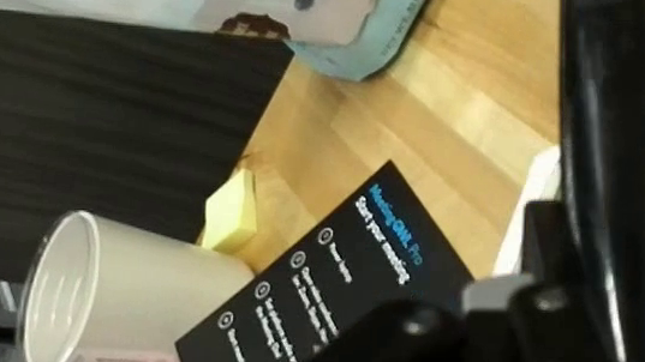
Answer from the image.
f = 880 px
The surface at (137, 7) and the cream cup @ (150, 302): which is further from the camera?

It would be the cream cup @ (150, 302).

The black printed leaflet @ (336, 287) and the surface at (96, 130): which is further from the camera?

It would be the surface at (96, 130).

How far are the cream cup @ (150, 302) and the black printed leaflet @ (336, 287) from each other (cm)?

Looks like 12.1 centimetres.

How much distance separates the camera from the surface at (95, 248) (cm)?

Its depth is about 54.0 centimetres.

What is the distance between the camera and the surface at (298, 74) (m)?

About 0.636 metres from the camera.

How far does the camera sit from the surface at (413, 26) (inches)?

Maybe 21.3 inches.

